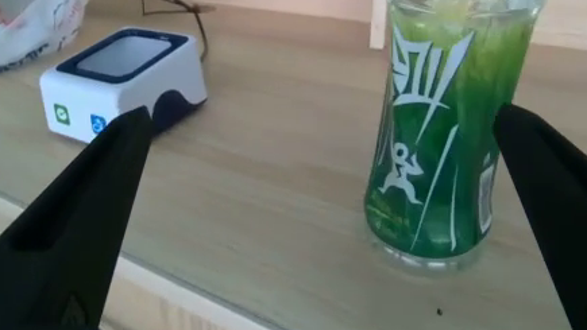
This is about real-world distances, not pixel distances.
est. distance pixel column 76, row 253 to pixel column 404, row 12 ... 13.8 centimetres
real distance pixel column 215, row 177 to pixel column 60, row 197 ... 24.9 centimetres
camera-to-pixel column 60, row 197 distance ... 8.4 centimetres
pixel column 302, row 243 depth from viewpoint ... 27.5 centimetres
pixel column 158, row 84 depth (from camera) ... 35.6 centimetres
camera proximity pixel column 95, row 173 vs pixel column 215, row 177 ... Pixel column 95, row 173
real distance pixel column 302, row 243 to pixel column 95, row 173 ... 19.4 centimetres
